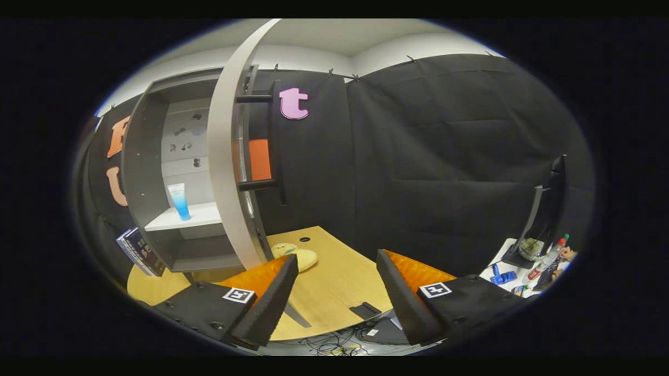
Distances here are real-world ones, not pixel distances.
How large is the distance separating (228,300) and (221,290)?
1.2 cm

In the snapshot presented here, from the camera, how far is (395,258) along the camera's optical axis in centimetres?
12.5

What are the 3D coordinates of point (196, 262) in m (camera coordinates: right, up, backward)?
(-0.512, -0.309, -0.462)

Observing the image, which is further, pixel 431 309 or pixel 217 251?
pixel 217 251

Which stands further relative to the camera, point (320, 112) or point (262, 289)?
point (320, 112)

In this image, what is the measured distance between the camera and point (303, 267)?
515mm

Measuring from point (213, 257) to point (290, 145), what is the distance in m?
0.723

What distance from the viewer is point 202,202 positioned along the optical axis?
61.1 cm

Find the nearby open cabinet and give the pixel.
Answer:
(147, 171)

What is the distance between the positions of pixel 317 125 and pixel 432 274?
3.391 feet

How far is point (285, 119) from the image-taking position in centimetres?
88.7

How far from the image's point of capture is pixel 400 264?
0.372ft

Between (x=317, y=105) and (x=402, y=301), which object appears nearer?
(x=402, y=301)

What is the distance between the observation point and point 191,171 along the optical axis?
22.49 inches

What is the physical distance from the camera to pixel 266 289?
83 mm

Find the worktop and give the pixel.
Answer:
(329, 286)

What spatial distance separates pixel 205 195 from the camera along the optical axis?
0.618 m

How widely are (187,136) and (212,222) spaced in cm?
46.7

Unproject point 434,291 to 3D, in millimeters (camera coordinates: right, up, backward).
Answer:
(50, -59, -66)
